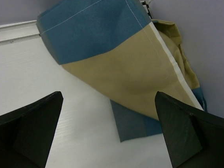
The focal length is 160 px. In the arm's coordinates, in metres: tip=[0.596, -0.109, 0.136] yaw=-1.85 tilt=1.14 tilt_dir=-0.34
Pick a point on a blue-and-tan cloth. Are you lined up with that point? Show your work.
Blue-and-tan cloth: pixel (113, 54)
Spot straight below the gripper: (99, 105)
Offset right in the image ≈ 0.015 m
Offset up in the image ≈ 0.066 m
Image right, in the arm's axes = (cos(yaw), sin(yaw)) = (cos(-1.85), sin(-1.85)) = (-0.276, -0.961)
Image up, in the arm's axes = (-sin(yaw), cos(yaw)) = (0.961, -0.276)
Move = offset right × image right + offset up × image up = 0.015 × (-0.276, -0.961) + 0.066 × (0.961, -0.276) = (0.059, -0.033) m
New position = tip + move = (0.596, -0.109) + (0.059, -0.033) = (0.655, -0.142) m
Length of the move = √(0.059² + (-0.033)²) = 0.068 m
Lined up (within 0.02 m)? 0.068 ≥ 0.02, so no
